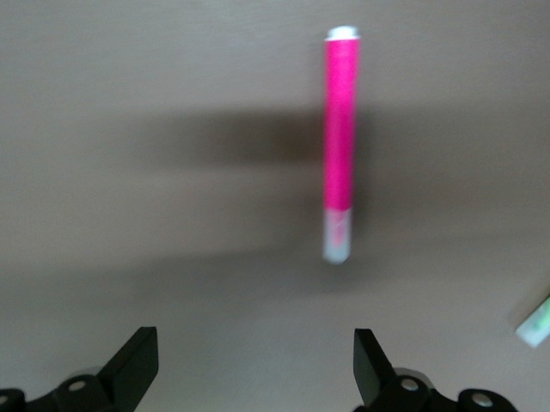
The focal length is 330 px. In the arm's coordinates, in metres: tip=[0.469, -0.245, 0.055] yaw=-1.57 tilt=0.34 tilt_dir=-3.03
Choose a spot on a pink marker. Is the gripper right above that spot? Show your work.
Pink marker: pixel (342, 40)
Spot straight below the gripper: (257, 263)
Offset right in the image ≈ 0.047 m
Offset up in the image ≈ 0.132 m
Image right, in the arm's axes = (cos(yaw), sin(yaw)) = (cos(-1.57), sin(-1.57)) = (0.001, -1.000)
Image up, in the arm's axes = (-sin(yaw), cos(yaw)) = (1.000, 0.001)
Move = offset right × image right + offset up × image up = 0.047 × (0.001, -1.000) + 0.132 × (1.000, 0.001) = (0.132, -0.047) m
Goal = tip + move = (0.469, -0.245) + (0.132, -0.047) = (0.601, -0.292) m
Distance to move = √(0.132² + (-0.047)²) = 0.140 m
Lined up (within 0.02 m)? 0.140 ≥ 0.02, so no
